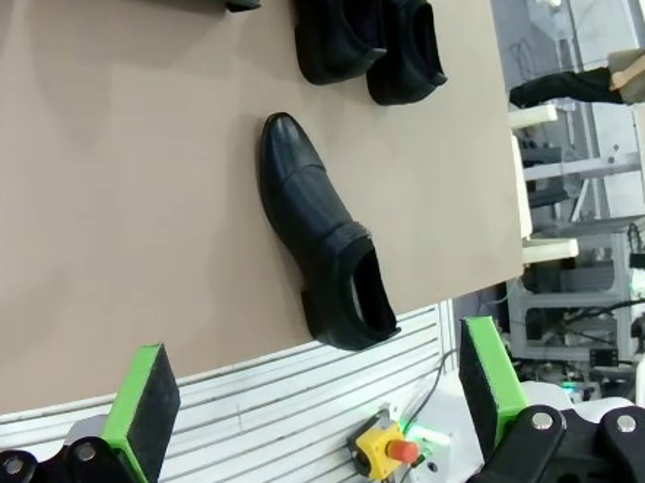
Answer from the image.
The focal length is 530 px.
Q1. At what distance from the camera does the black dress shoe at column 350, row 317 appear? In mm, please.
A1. 534

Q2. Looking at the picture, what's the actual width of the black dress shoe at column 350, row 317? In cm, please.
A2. 7.8

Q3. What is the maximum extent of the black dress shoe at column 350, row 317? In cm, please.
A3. 26.6

